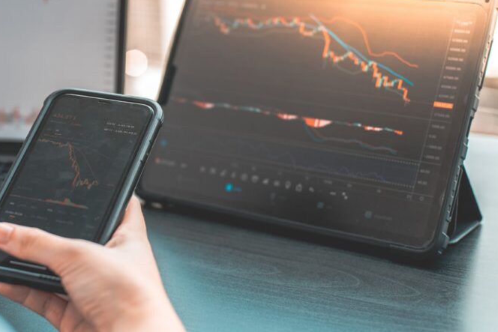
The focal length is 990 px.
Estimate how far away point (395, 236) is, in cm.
73.2
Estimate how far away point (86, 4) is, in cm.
96.1
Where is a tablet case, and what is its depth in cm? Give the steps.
Location: (463, 184)
Edges: (186, 3), (481, 212)
Apparent size = √((481 − 186)² + (212 − 3)²) = 362 px
Physical size ≈ 28.0 cm
Distance from the camera = focal length × physical size ÷ apparent size = 990 × 28.0 ÷ 362 = 76.6 cm
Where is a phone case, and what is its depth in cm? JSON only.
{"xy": [115, 211], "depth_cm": 66.2}
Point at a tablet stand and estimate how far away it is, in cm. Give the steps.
Location: (464, 210)
Edges: (460, 240), (466, 169)
Apparent size = √((466 − 460)² + (240 − 169)²) = 71 px
Physical size ≈ 5.6 cm
Distance from the camera = focal length × physical size ÷ apparent size = 990 × 5.6 ÷ 71 = 78.1 cm
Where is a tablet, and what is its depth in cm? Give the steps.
Location: (322, 103)
Edges: (165, 115), (478, 88)
Apparent size = √((478 − 165)² + (115 − 88)²) = 314 px
Physical size ≈ 24.7 cm
Distance from the camera = focal length × physical size ÷ apparent size = 990 × 24.7 ÷ 314 = 77.9 cm
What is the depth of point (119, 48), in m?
0.949
